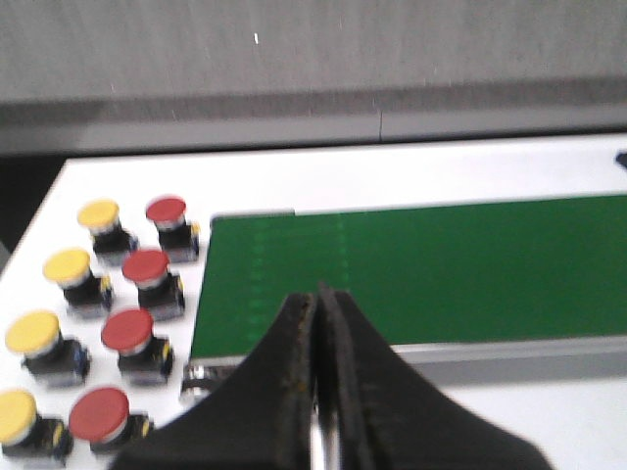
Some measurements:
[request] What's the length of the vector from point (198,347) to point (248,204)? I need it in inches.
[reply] 9.1
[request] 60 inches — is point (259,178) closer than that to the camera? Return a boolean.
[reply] True
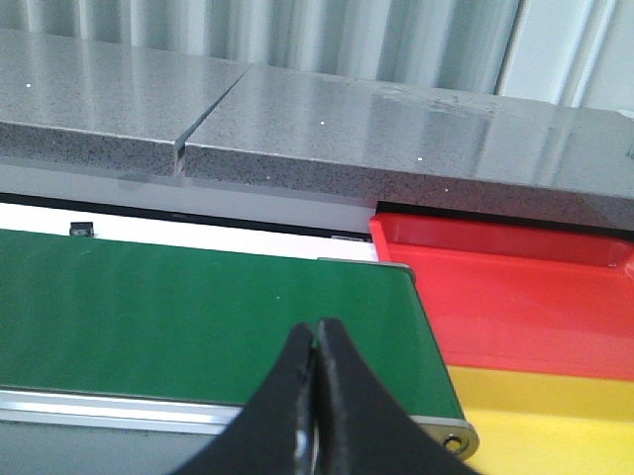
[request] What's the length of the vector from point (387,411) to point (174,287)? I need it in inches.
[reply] 10.6
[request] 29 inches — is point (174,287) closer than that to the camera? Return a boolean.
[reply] True
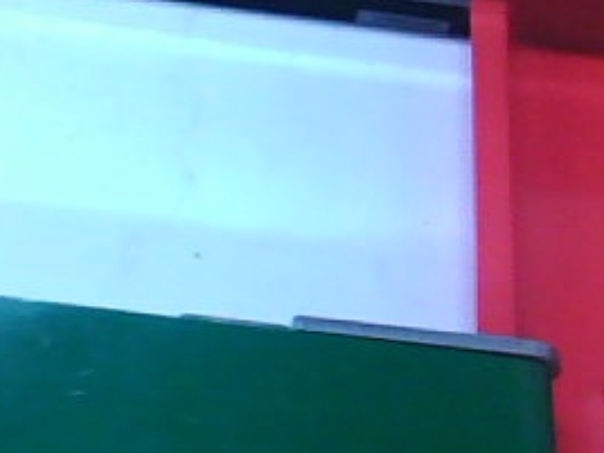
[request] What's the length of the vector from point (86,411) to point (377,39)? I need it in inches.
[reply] 9.2
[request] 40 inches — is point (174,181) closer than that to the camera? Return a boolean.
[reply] True
